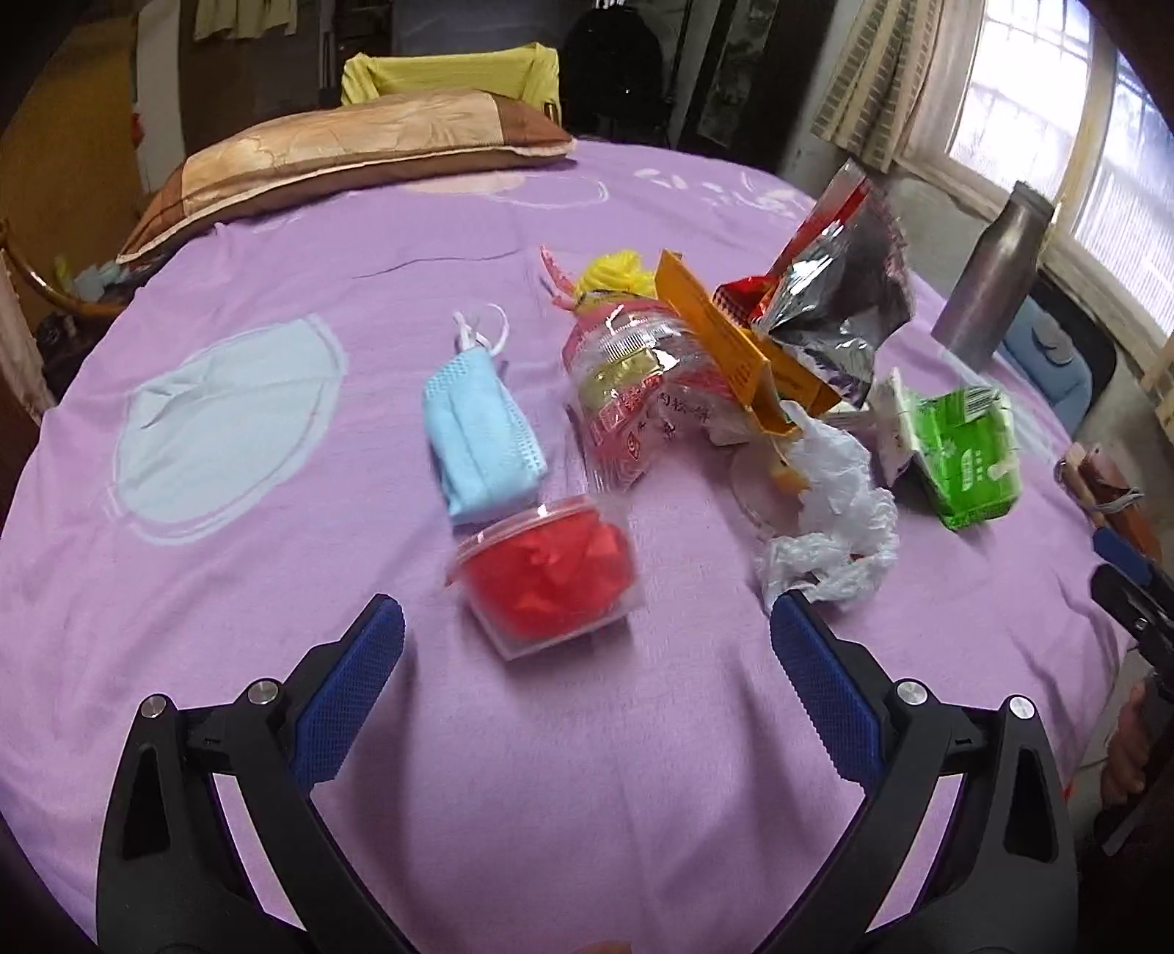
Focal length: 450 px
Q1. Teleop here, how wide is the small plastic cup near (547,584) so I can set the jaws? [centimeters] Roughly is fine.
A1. 5 centimeters

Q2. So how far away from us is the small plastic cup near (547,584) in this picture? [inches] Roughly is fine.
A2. 4 inches

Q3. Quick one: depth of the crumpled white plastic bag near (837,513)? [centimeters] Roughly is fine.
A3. 13 centimeters

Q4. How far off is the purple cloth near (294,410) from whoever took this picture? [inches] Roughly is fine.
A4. 7 inches

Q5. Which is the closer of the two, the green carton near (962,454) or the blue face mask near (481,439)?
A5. The blue face mask

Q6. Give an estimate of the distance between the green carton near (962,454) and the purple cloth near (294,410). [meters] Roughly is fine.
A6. 0.35 meters

